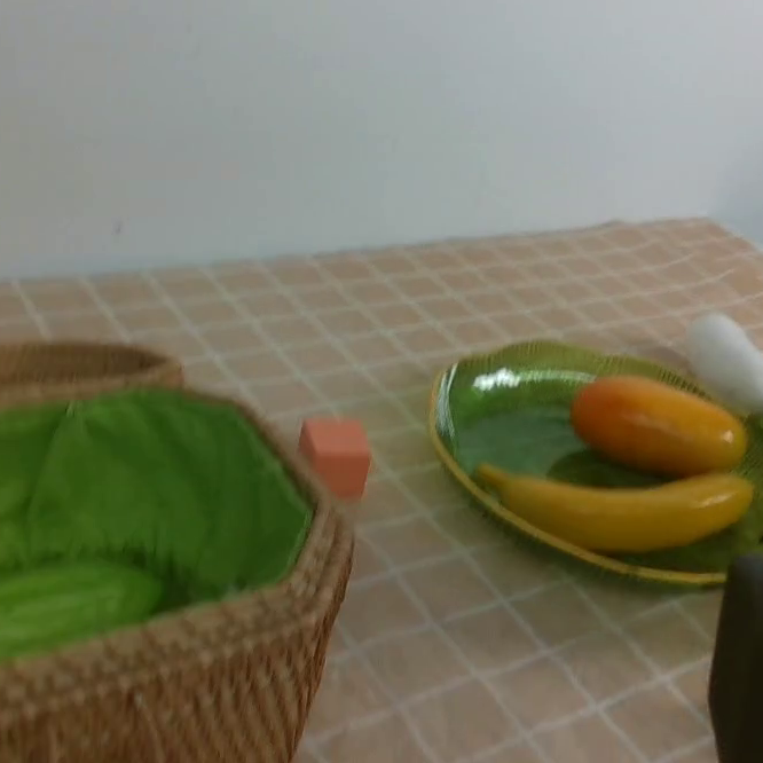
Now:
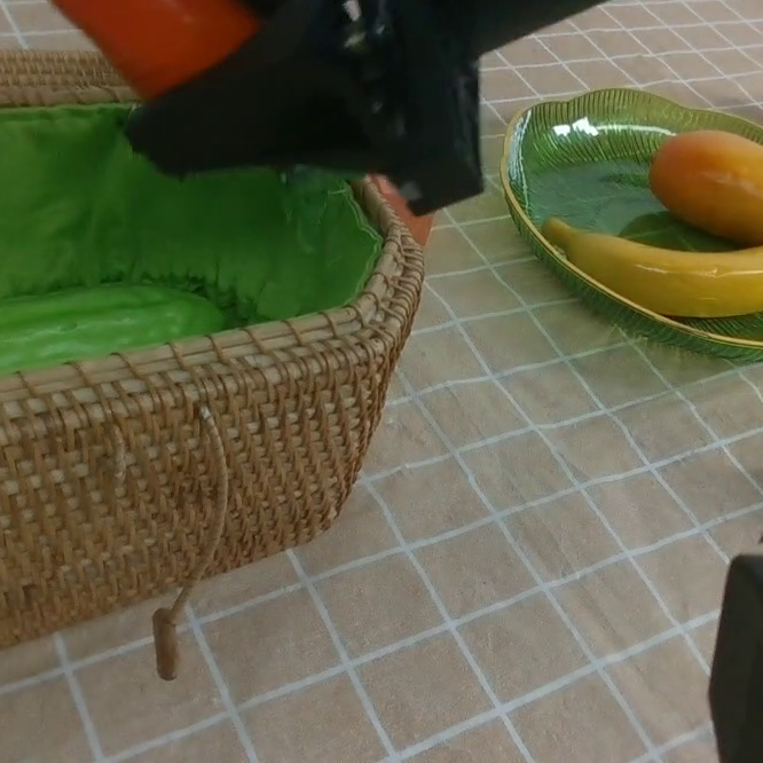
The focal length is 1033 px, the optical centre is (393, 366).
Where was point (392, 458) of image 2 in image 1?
[335, 717]
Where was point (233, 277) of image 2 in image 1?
[170, 548]
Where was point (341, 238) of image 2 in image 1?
[274, 510]
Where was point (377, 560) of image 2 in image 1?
out of view
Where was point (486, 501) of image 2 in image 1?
[432, 756]
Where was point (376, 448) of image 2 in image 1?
[318, 709]
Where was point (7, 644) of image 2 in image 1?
out of view
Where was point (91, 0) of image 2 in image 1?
moved
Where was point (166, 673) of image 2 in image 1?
out of view
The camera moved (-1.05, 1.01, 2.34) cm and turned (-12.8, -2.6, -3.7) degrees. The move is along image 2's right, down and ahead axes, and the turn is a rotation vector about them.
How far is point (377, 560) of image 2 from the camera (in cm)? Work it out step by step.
Match in image 1: out of view, so can't triangulate
Depth by eye ≈ 45.2 cm
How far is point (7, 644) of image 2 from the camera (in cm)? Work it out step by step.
Match in image 1: out of view, so can't triangulate
Depth by eye ≈ 37.7 cm
